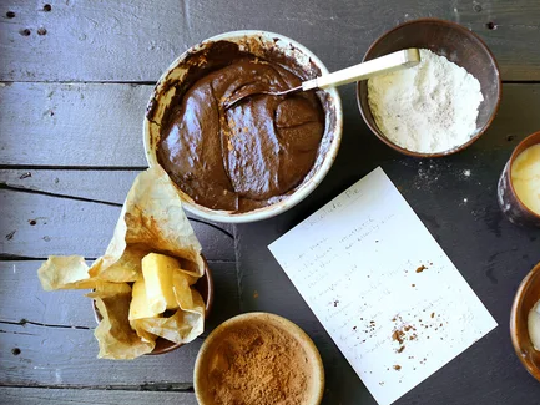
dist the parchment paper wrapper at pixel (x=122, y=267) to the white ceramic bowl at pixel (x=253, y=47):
25.9cm
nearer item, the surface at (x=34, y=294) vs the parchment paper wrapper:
the parchment paper wrapper
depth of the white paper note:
79.8cm
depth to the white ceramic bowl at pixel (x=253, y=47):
76.3cm
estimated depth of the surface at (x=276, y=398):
76.1cm
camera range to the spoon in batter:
72.4cm
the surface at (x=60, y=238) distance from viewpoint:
82.1cm
